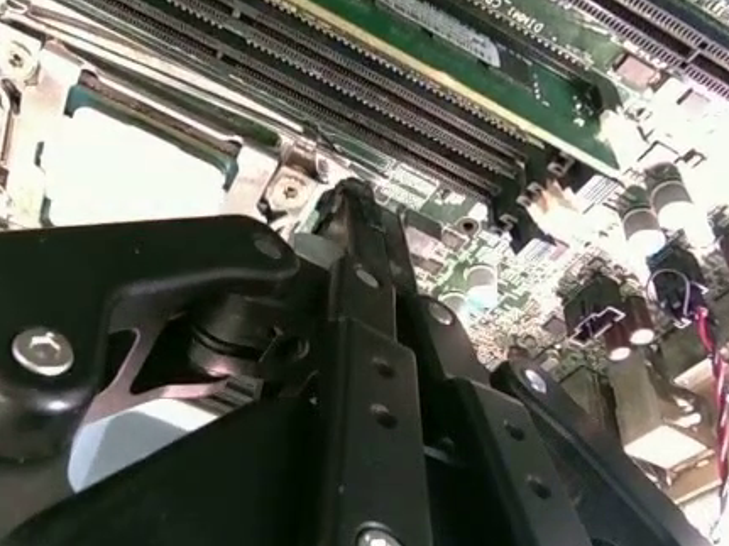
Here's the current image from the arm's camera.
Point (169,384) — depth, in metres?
Approx. 0.113 metres.
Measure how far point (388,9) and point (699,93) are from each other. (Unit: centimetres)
Approx. 7.2 centimetres.
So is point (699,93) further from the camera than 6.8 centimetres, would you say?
Yes.
